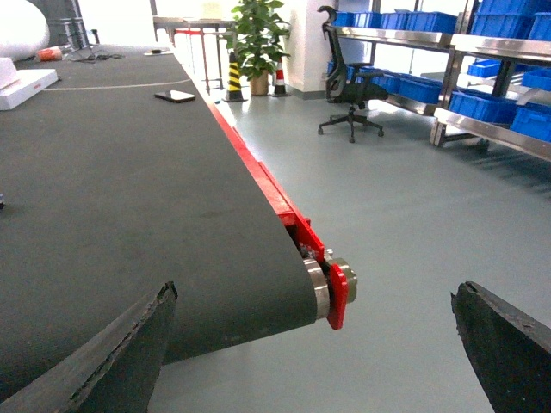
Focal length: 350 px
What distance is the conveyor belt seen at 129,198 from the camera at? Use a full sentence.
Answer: Looking through the camera, the conveyor belt seen at 129,198 is about 61.0 centimetres away.
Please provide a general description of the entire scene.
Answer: A wide, dark conveyor belt with a red frame extends along the left side of an indoor space, with a few items resting on it. Metal shelves holding blue bins stand on the right, and a black office chair, a leafy potted plant and striped safety cones are visible in the background. Two dark gripper fingers appear at the lower edges of the image.
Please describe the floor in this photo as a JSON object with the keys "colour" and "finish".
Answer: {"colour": "grey", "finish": "smooth"}
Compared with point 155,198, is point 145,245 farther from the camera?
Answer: no
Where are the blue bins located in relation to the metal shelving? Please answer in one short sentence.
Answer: The blue bins are on the shelves of the metal shelving.
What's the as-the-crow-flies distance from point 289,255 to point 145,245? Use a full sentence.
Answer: The real-world distance between point 289,255 and point 145,245 is approximately 20.4 centimetres.
